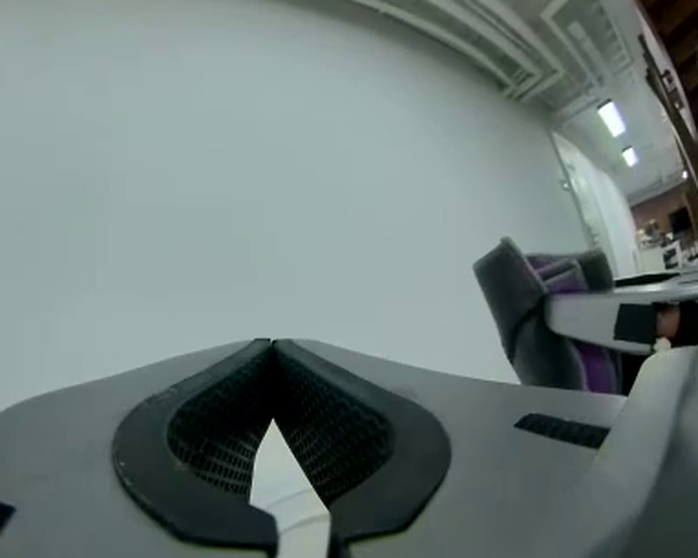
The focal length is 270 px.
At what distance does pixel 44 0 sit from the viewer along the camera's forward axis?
0.25 m

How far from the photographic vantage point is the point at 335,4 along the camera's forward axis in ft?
3.41

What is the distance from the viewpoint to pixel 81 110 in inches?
16.07

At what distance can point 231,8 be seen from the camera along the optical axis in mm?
698

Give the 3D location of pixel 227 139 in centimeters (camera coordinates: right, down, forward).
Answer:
(-32.8, -38.5, 64.9)

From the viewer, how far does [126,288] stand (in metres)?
0.48

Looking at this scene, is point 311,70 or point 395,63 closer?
point 311,70

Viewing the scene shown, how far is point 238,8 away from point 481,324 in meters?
1.62

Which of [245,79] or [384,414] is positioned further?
[245,79]

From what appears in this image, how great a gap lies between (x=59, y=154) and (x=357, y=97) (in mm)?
1055

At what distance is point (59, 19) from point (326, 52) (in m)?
1.10

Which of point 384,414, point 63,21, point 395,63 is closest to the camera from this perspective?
point 384,414

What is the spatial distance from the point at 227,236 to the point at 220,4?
1.02m

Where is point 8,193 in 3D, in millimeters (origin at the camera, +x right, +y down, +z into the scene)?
(-779, -146, 305)

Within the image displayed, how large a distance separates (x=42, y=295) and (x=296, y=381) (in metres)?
0.66

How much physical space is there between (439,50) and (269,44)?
4.317 ft

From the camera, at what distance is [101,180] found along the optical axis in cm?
45.1

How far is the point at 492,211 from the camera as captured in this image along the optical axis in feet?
4.33

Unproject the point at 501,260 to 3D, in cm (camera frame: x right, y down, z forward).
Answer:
(10.1, -0.8, 18.5)

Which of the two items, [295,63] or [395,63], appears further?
[395,63]

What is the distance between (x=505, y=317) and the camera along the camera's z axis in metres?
0.19

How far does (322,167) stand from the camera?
32.04 inches

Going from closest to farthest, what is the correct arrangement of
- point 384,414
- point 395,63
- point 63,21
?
1. point 384,414
2. point 63,21
3. point 395,63
